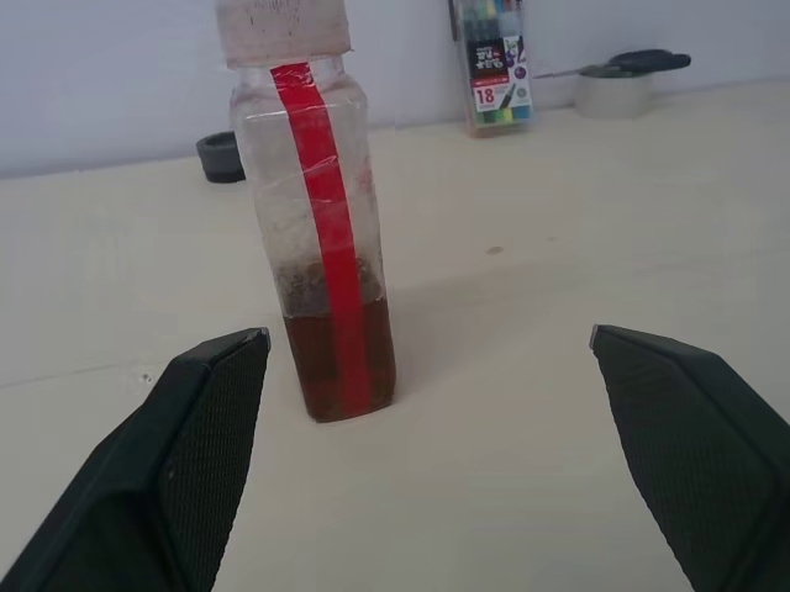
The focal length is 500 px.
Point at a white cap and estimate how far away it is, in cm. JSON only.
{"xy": [262, 31], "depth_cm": 14.1}
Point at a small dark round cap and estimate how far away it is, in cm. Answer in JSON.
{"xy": [217, 151], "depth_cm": 47.0}
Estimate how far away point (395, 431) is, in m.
0.203
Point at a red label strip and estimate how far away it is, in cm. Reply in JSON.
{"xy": [311, 126], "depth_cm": 14.9}
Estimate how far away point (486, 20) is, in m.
0.532
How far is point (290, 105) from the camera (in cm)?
14.6
